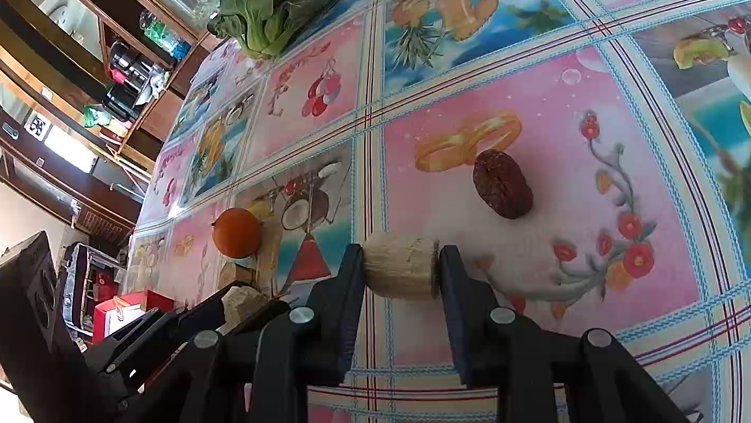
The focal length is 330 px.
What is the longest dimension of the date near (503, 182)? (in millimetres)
30 mm
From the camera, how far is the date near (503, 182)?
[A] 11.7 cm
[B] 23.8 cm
A
